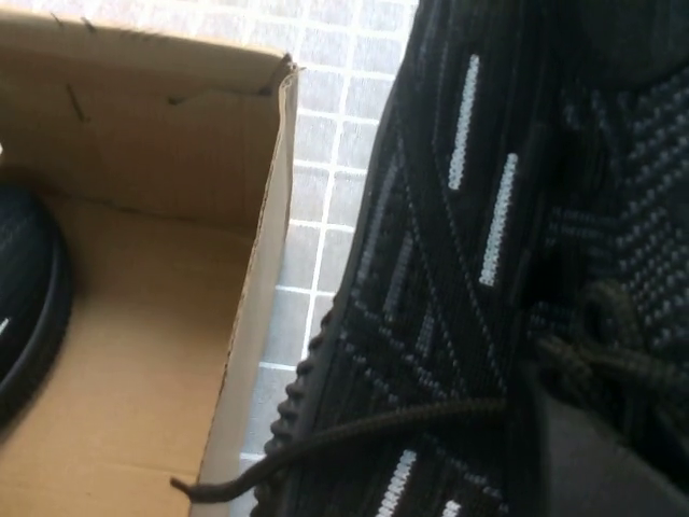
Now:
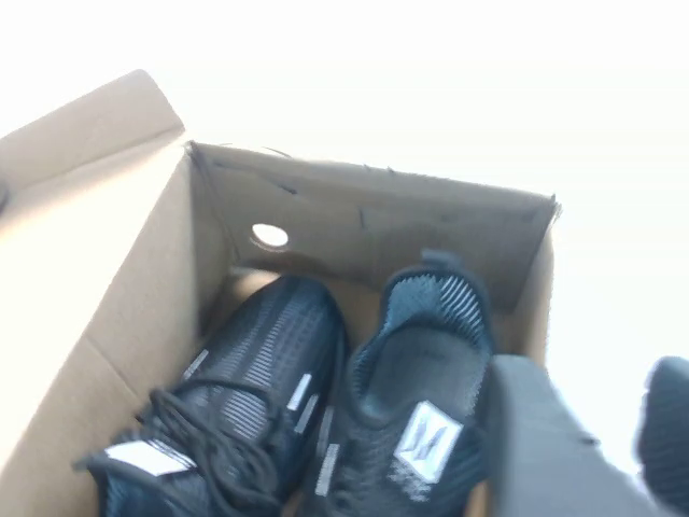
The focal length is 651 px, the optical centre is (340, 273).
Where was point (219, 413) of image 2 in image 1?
out of view
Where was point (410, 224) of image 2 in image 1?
[135, 111]
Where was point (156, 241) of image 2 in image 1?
out of view
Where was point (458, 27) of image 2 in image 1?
out of view
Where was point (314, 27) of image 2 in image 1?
out of view
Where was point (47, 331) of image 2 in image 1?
out of view
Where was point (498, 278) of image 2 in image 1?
[254, 185]
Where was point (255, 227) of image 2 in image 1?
out of view
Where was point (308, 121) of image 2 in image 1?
hidden
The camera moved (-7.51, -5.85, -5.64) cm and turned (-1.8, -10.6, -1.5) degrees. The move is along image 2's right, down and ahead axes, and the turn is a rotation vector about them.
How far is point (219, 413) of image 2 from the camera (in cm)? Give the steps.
Same point in image 1: out of view, so can't triangulate
Depth by eye ≈ 34.7 cm
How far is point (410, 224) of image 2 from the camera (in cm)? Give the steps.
Same point in image 1: (135, 111)
Lens distortion: small
Corrected for the turn = (135, 111) rotated by (1.8, 10.6, 1.5) degrees = (265, 92)
Disparity in x = 265 − 410 = -145 px
Pixels from centre = 265 − 340 = -75 px
Depth = (focal length × move right − pixels from centre × move ahead) ÷ disparity = (651 × (-7.51) − (-75) × (-5.64)) ÷ (-145) = (-4889.01 − 423) ÷ (-145) = -5312.01 ÷ (-145) = 36.6 cm
